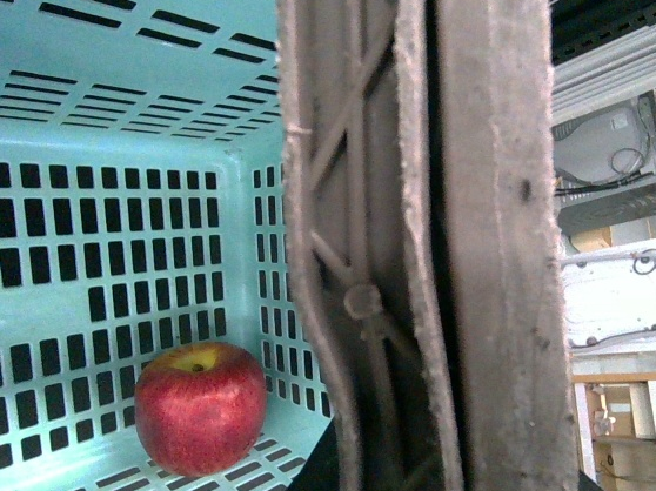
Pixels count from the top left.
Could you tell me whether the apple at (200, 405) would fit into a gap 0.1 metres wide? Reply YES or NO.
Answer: YES
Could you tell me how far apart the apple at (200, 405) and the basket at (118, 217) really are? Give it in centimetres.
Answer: Approximately 13 centimetres.
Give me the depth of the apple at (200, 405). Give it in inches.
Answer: It's about 10 inches away.
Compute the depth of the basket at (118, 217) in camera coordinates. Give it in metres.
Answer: It's about 0.29 metres away.
